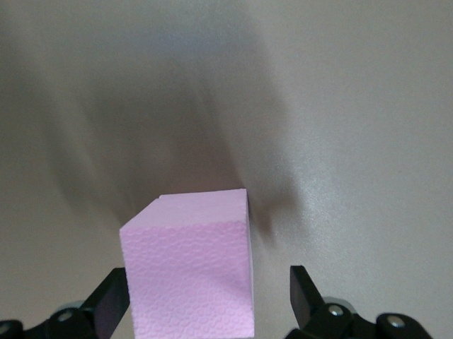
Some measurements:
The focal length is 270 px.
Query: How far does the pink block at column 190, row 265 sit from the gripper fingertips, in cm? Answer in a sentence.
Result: Distance from the claw tips to the pink block at column 190, row 265 is estimated at 4.2 cm.
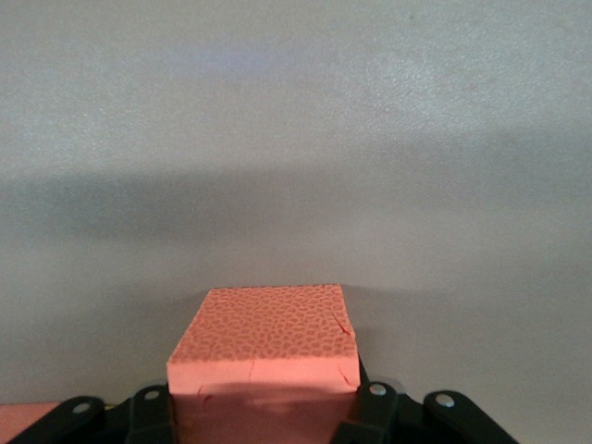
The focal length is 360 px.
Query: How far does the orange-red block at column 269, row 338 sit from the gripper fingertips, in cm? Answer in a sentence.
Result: Distance from the claw tips to the orange-red block at column 269, row 338 is estimated at 4.9 cm.
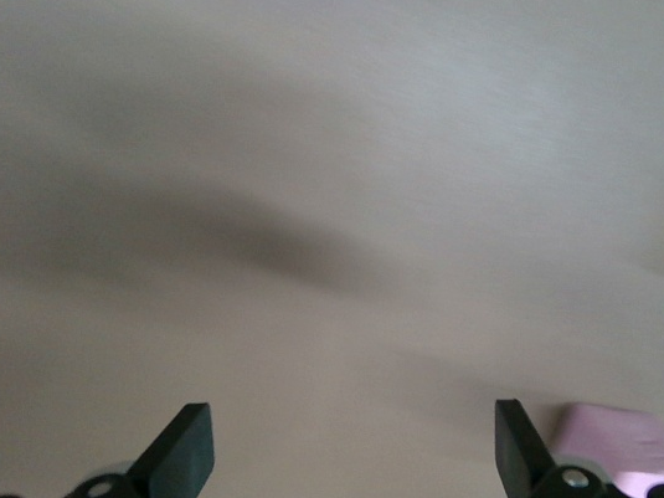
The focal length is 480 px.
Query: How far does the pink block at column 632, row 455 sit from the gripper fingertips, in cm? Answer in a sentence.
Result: Distance from the claw tips to the pink block at column 632, row 455 is estimated at 20.8 cm.
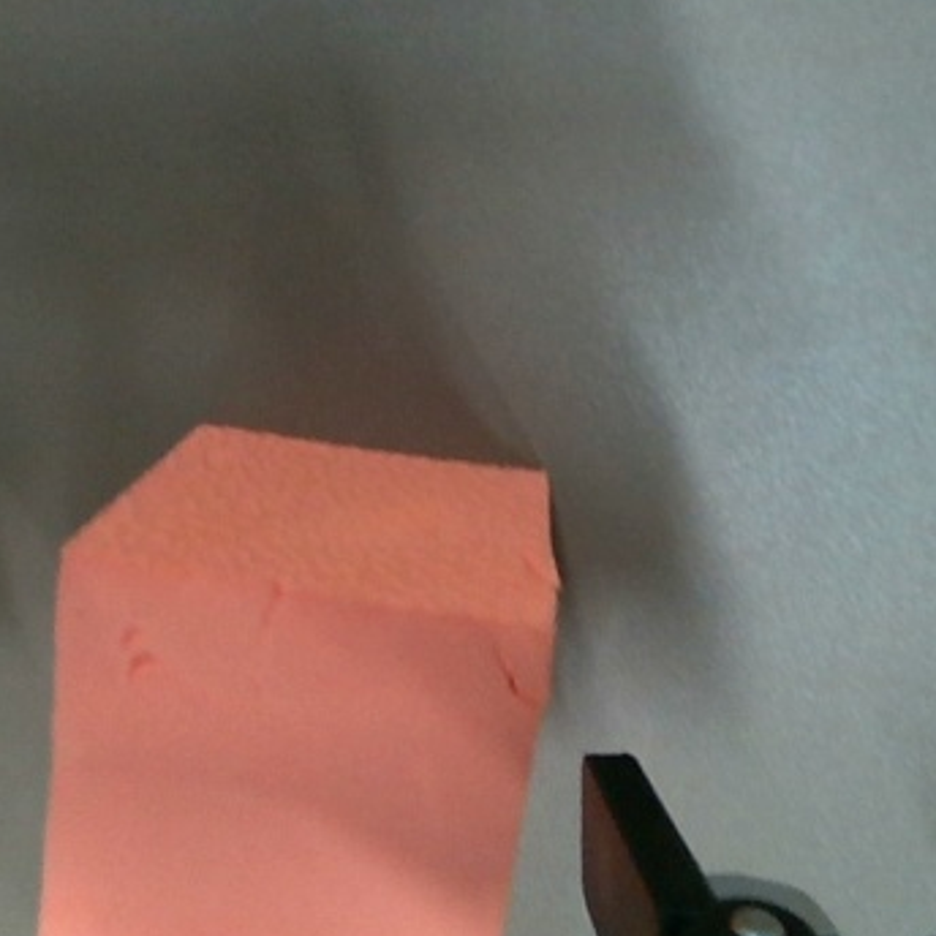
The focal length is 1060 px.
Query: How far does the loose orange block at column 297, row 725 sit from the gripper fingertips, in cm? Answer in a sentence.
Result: Distance from the claw tips to the loose orange block at column 297, row 725 is estimated at 5.1 cm.
